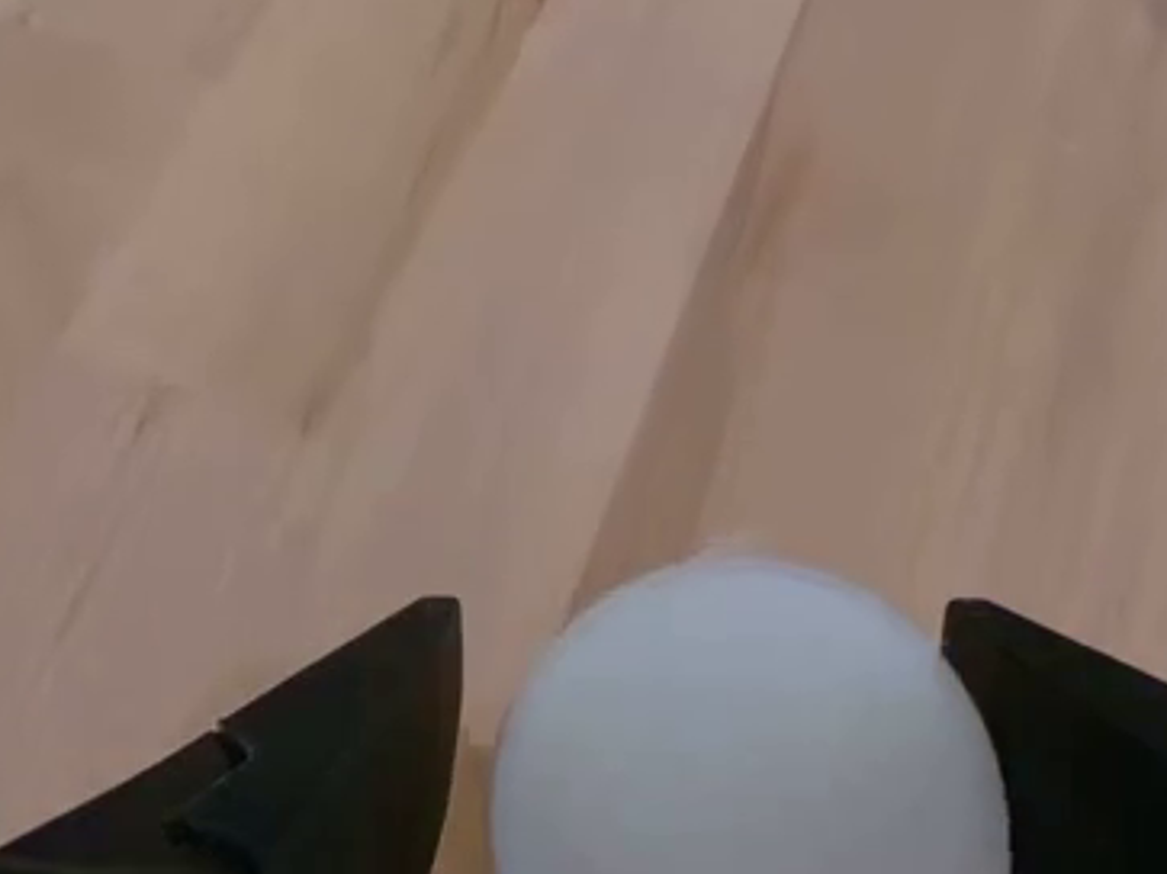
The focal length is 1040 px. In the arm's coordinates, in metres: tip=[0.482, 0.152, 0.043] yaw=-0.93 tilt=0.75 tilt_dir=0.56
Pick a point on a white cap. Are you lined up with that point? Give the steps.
White cap: at (744, 782)
Where the gripper would land if lowered vertically: (719, 639)
Error right in the image ≈ -0.001 m
Error up in the image ≈ -0.016 m
Image right, in the arm's axes = (cos(yaw), sin(yaw)) = (cos(-0.93), sin(-0.93)) = (0.598, -0.802)
Image up, in the arm's axes = (-sin(yaw), cos(yaw)) = (0.802, 0.598)
Move = error right · image right + error up · image up = -0.001 · (0.598, -0.802) + (-0.016) · (0.802, 0.598) = (-0.013, -0.009) m
Goal = tip + move = (0.482, 0.152) + (-0.013, -0.009) = (0.469, 0.143) m
Distance to move = √((-0.013)² + (-0.009)²) = 0.016 m
Lined up (within 0.02 m)? 0.016 < 0.02, so yes
